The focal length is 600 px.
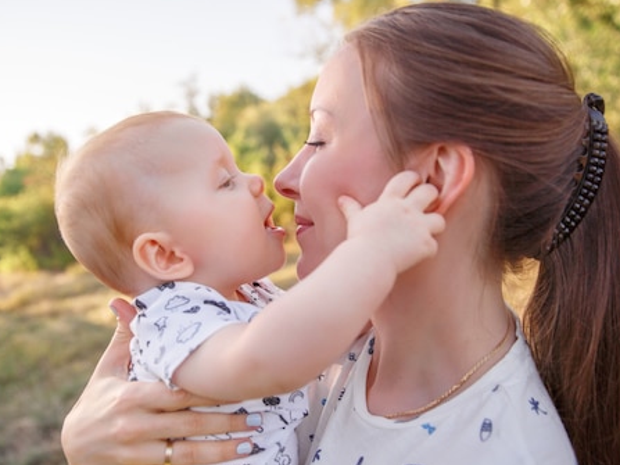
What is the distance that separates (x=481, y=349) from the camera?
4.93 feet

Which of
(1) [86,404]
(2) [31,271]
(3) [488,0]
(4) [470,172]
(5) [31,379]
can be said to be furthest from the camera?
(2) [31,271]

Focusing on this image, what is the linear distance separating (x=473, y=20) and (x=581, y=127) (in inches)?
14.6

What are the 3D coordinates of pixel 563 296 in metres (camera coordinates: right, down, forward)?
(0.62, 0.16, 1.54)

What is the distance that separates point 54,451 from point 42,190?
22.6 meters

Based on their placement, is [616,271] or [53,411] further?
[53,411]

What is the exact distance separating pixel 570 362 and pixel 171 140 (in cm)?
113

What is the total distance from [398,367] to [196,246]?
0.61 metres

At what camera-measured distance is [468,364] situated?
1493 millimetres

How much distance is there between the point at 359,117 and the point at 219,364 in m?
0.70

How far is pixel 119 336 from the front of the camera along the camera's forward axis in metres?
1.83

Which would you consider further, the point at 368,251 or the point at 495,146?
the point at 495,146

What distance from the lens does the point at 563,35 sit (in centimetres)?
841

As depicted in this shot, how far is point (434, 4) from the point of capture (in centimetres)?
157

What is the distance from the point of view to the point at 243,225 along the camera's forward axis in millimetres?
1573

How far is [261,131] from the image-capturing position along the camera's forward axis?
2759cm

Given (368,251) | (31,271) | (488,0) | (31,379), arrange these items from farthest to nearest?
(31,271)
(488,0)
(31,379)
(368,251)

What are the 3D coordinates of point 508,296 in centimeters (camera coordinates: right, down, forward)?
(97, 31, 306)

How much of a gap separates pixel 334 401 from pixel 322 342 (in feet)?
2.00

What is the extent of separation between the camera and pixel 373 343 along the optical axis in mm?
1791

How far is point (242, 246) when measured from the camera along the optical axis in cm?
157

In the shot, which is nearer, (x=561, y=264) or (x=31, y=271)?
(x=561, y=264)

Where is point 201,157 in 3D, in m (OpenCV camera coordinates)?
(-0.29, -0.20, 1.57)
